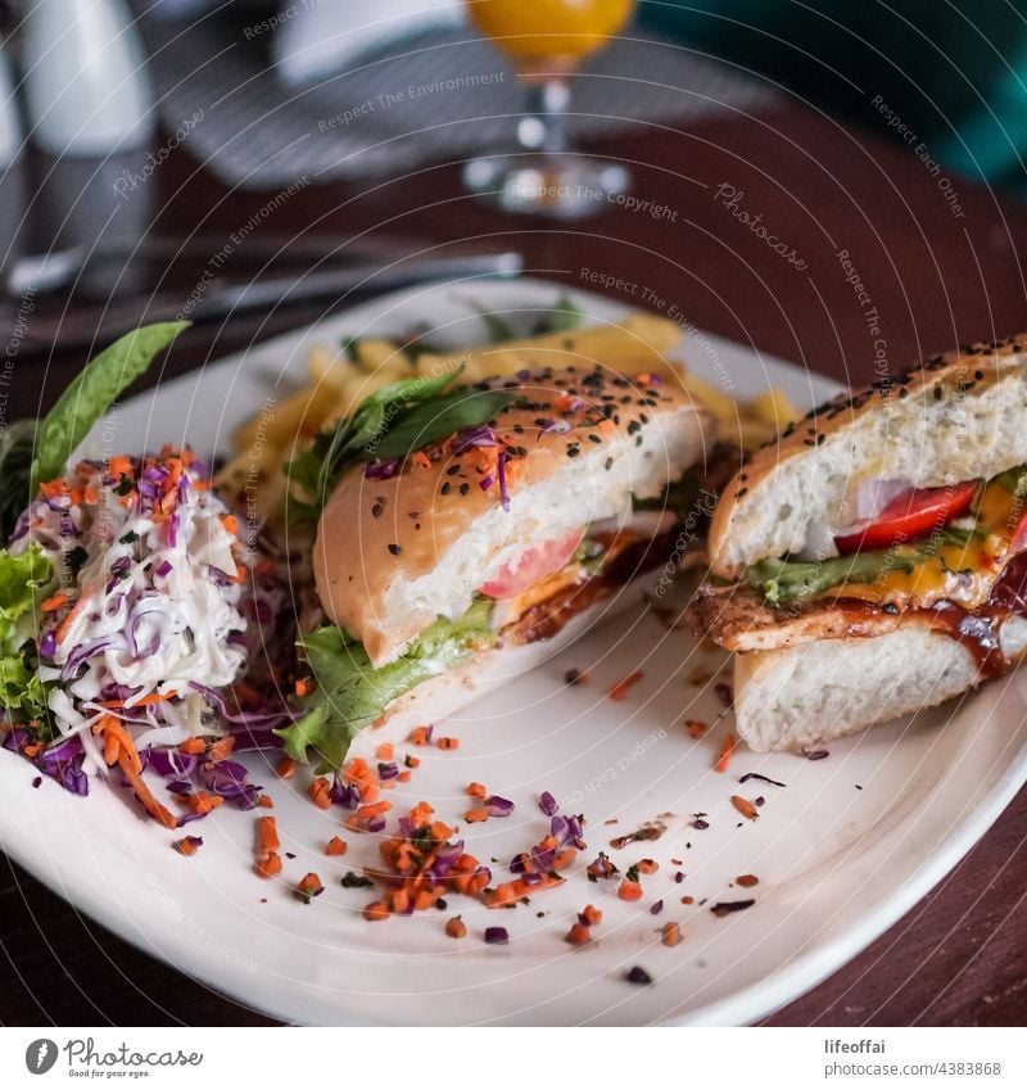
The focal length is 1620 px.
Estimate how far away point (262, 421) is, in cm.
42.2
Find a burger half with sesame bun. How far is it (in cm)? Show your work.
Position in the image: (483, 536)
Edges: (283, 732), (679, 389)
Size in pixels = √((679 - 283)² + (732 - 389)²) = 524 px
Physical size ≈ 12.4 cm
Distance from the camera = focal length · physical size / size in pixels = 1620 · 12.4 / 524 = 38.3 cm
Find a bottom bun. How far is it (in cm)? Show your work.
Position in the image: (506, 663)
Edges: (375, 724), (655, 583)
Size in pixels = √((655 - 375)² + (724 - 583)²) = 313 px
Physical size ≈ 7.4 cm
Distance from the camera = focal length · physical size / size in pixels = 1620 · 7.4 / 313 = 38.3 cm
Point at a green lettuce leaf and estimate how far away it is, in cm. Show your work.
Position in the image: (388, 433)
Edges: (290, 482), (514, 392)
Size in pixels = √((514 - 290)² + (482 - 392)²) = 241 px
Physical size ≈ 5.8 cm
Distance from the camera = focal length · physical size / size in pixels = 1620 · 5.8 / 241 = 39.0 cm
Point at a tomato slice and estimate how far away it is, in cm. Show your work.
Position in the image: (909, 516)
Edges: (837, 547), (976, 488)
Size in pixels = √((976 - 837)² + (547 - 488)²) = 151 px
Physical size ≈ 3.5 cm
Distance from the camera = focal length · physical size / size in pixels = 1620 · 3.5 / 151 = 37.5 cm
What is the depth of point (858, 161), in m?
0.410
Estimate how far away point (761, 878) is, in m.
0.339
